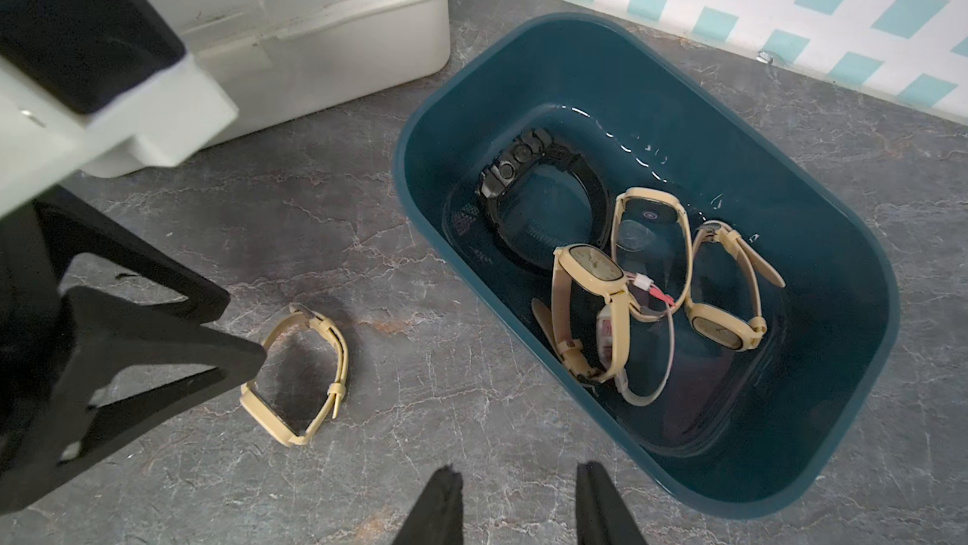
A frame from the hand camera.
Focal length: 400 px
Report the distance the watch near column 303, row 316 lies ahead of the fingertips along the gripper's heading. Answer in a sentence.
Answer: Moving straight along its axis, the tool tip reaches the level of the watch near column 303, row 316 after 13.3 cm.
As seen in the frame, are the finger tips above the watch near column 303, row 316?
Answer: No.
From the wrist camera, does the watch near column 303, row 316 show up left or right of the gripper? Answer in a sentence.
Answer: Relative to the end effector, the watch near column 303, row 316 falls on the left.
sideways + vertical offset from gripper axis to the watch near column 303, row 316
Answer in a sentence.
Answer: Aligning the claw with the watch near column 303, row 316 in the tool frame takes 12.5 cm left and 3.8 cm down.
